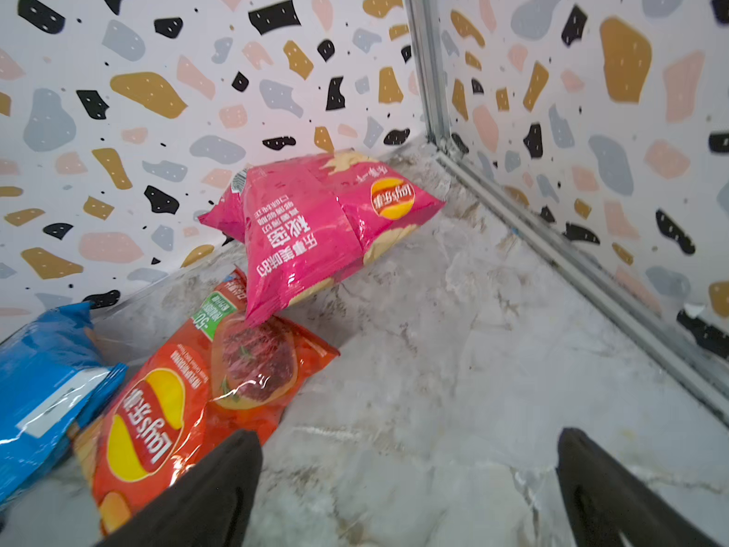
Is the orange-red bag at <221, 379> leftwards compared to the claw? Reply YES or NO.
YES
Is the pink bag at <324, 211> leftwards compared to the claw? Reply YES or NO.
YES
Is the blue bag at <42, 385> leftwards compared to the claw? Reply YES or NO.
YES
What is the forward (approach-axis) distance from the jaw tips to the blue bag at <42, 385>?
14.5 cm
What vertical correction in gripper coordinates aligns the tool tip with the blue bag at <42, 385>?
13.1 cm down
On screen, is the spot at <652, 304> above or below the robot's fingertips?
above
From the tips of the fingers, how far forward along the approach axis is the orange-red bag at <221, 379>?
12.8 cm
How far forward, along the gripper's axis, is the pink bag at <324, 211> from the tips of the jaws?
19.8 cm
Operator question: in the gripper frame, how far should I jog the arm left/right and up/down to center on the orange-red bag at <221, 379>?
15.6 cm to the left; 10.5 cm down
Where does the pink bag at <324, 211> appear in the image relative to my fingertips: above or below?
above
